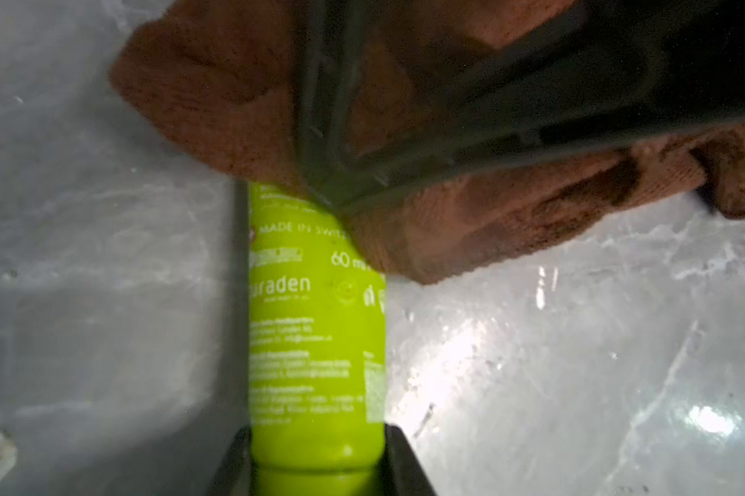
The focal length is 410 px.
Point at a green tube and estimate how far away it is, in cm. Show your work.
Pixel: (315, 289)
Opposite edges: (248, 381), (385, 381)
Apparent size = 385 - 248 = 137 px
True size ≈ 3.0 cm
Depth = focal length * true size / apparent size = 410 * 3.0 / 137 = 9.0 cm
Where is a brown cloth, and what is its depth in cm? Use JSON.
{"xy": [206, 67], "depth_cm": 9.3}
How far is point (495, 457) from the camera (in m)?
0.11
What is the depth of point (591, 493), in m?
0.12
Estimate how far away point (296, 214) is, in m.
0.09
